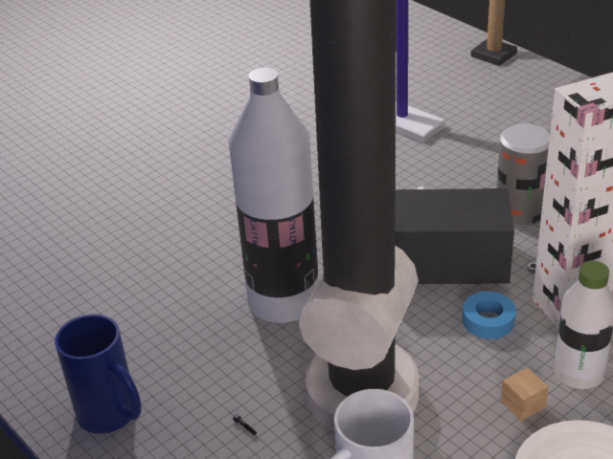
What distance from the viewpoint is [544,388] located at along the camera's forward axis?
1086mm

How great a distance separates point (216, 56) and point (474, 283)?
27.66 inches

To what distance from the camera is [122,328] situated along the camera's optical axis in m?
1.244

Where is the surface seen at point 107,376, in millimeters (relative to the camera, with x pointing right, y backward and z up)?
(-203, -1072, -150)

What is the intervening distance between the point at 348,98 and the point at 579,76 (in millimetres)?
890

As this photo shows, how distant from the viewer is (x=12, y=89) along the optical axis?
170.7 centimetres

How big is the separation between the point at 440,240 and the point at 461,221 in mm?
35

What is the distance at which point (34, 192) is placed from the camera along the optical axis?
147.5cm

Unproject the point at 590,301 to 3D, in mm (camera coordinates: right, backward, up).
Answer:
(291, -1060, -74)

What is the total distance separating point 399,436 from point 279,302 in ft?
0.803

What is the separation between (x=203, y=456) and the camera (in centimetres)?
108.4

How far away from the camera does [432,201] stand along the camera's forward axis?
1.270 m

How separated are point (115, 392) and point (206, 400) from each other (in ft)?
0.350

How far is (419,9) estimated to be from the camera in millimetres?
1860

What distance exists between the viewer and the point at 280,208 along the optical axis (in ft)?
3.715

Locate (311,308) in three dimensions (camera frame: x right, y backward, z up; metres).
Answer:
(0.005, -1.008, -0.077)

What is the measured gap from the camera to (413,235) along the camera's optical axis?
4.031 feet
